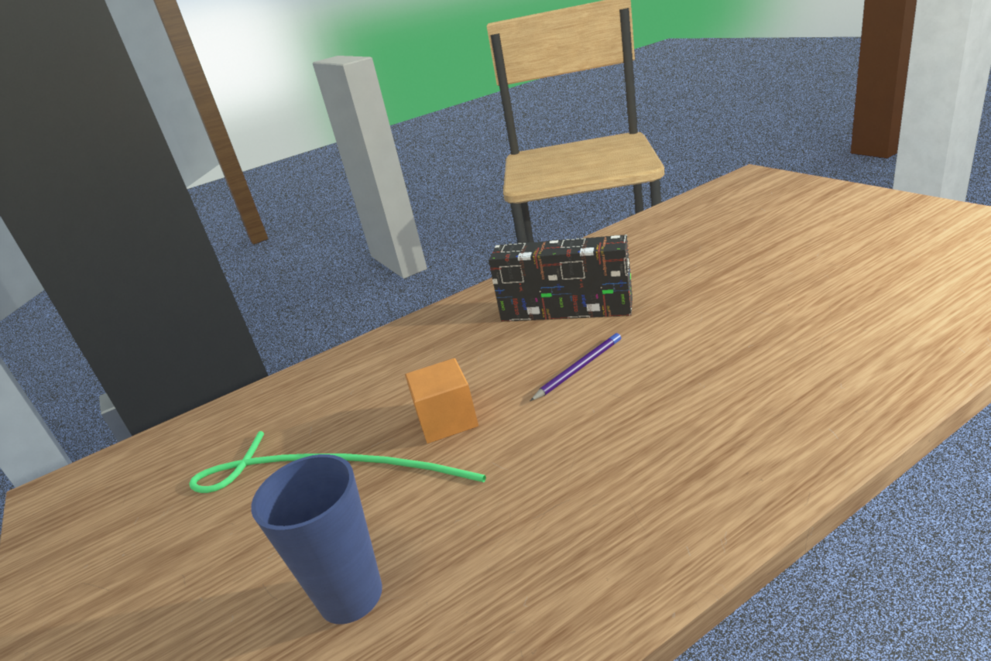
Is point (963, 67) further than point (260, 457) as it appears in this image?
Yes

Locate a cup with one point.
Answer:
[324,540]

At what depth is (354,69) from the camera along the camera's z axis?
2171 millimetres

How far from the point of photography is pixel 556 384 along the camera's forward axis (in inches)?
26.36

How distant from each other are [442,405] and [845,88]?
13.046 feet

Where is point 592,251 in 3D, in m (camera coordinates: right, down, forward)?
(0.111, -0.089, 0.738)

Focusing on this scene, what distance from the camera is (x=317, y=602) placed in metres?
0.461

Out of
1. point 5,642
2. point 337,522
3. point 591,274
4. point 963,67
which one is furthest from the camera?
point 963,67

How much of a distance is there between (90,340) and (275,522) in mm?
1258

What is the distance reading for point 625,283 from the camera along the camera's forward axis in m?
0.749

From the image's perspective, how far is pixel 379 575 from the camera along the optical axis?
19.52 inches

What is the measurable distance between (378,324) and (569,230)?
0.908m

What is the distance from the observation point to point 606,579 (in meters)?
0.465

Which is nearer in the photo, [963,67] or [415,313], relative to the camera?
[415,313]

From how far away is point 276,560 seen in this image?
1.769 ft

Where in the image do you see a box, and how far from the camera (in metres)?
(563, 279), 0.764 metres

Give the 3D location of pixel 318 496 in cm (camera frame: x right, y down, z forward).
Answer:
(-13.1, 12.3, 48.1)

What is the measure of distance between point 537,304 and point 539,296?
0.48 inches

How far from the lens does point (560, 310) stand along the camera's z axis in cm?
78.7
